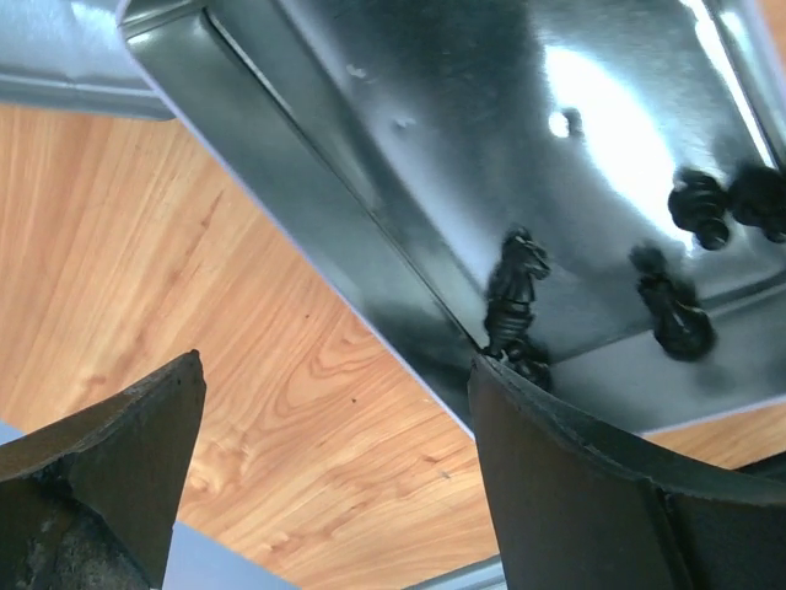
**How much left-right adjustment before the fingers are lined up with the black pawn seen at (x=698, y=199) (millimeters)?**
111 right

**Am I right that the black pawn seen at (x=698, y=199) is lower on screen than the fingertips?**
no

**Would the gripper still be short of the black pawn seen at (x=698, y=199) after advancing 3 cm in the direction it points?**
yes

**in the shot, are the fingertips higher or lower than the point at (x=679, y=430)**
higher

